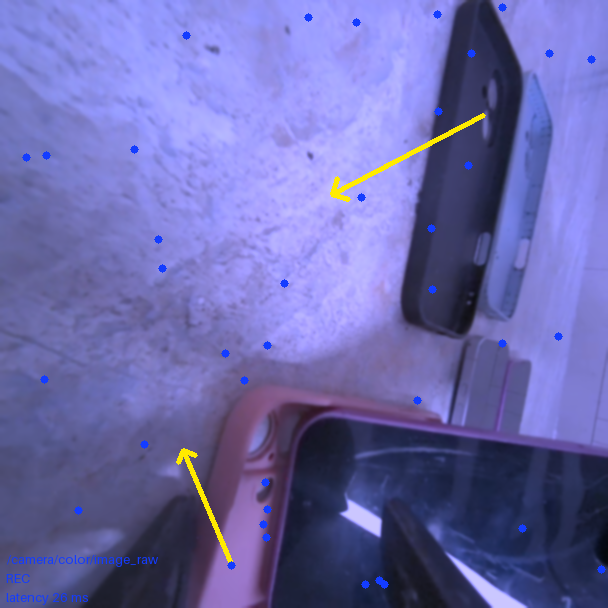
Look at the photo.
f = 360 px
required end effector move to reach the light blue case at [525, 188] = Right: 188 millimetres / up: 40 millimetres / forward: 225 millimetres.
